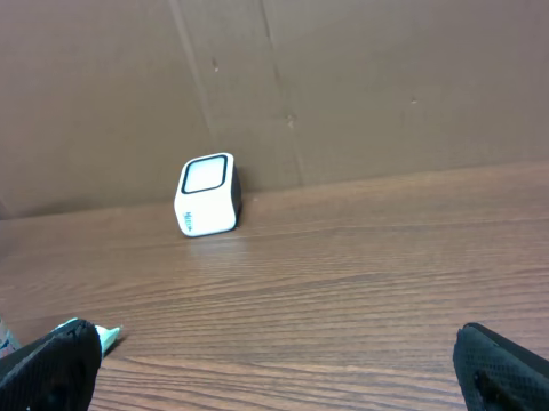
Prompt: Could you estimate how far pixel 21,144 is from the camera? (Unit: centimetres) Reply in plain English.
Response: Roughly 79.9 cm from the viewpoint.

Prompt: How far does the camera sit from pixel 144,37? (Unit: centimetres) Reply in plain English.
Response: 60.9 cm, roughly.

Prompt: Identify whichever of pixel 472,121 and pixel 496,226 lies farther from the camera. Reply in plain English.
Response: Pixel 472,121.

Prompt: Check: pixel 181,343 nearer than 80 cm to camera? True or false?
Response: true

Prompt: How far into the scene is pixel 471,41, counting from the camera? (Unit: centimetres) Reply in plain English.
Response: The camera is 49.6 cm from pixel 471,41.

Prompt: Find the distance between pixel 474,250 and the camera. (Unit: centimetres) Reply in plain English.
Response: Roughly 39.3 cm from the viewpoint.

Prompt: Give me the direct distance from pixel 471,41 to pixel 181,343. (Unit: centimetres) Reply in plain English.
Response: 52.6 cm

